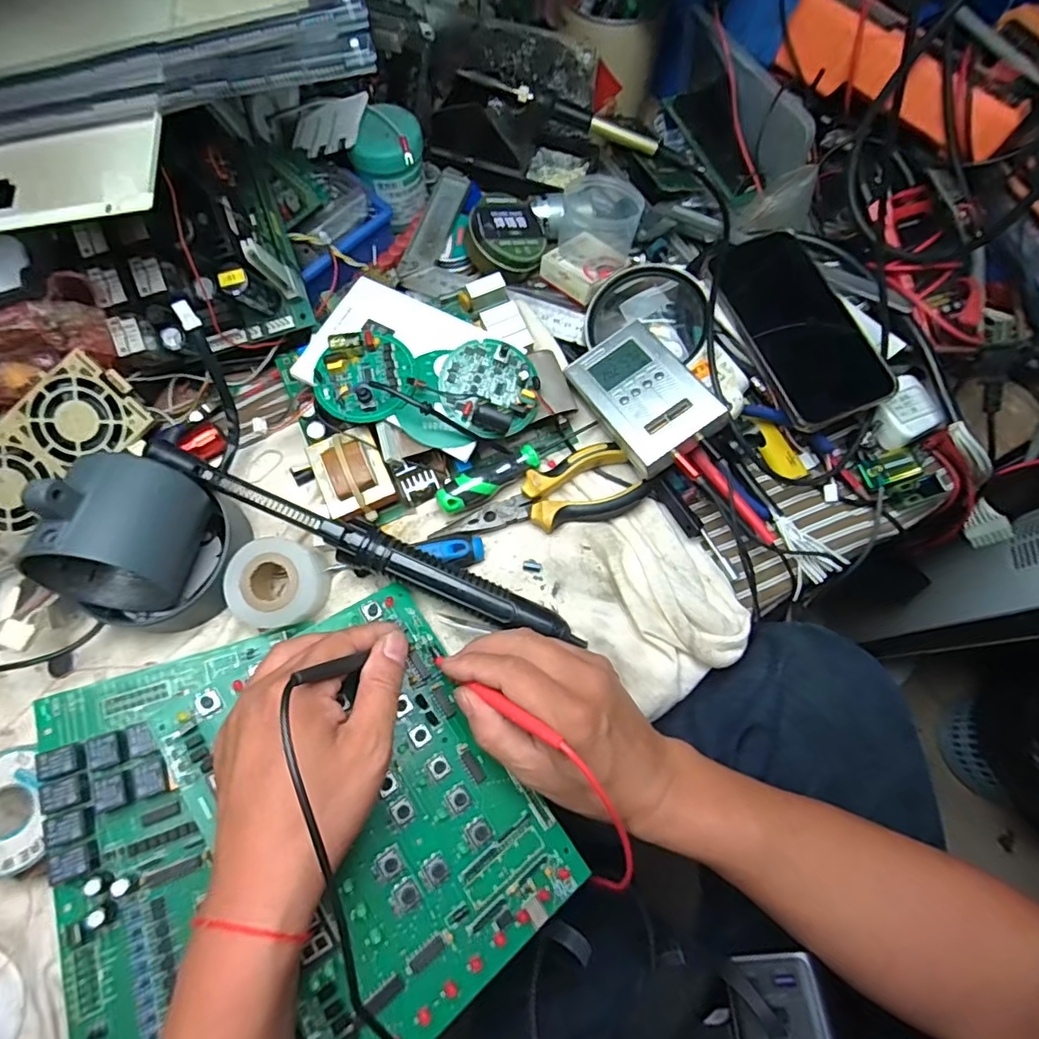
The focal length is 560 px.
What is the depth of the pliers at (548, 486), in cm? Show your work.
Edge pixels: (437, 534), (625, 456)
Real size across the view ≈ 14.5 cm
Size in pixels = sqrt((625 - 437)^2 + (534 - 456)^2) = 204 px
Distance from the camera = focal length * real size / size in pixels = 560 * 14.5 / 204 = 39.8 cm
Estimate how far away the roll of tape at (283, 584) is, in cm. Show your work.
Edge pixels: (222, 583), (330, 583)
Real size across the view ≈ 7.3 cm
Size in pixels = 330 - 222 = 108 px
Distance from the camera = focal length * real size / size in pixels = 560 * 7.3 / 108 = 37.9 cm
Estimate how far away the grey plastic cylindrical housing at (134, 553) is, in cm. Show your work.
Edge pixels: (27, 538), (251, 538)
Real size across the view ≈ 14.1 cm
Size in pixels = 251 - 27 = 224 px
Distance from the camera = focal length * real size / size in pixels = 560 * 14.1 / 224 = 35.2 cm
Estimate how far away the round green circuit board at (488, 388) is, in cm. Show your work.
Edge pixels: (437, 388), (539, 388)
Real size across the view ≈ 7.3 cm
Size in pixels = 539 - 437 = 102 px
Distance from the camera = focal length * real size / size in pixels = 560 * 7.3 / 102 = 40.1 cm
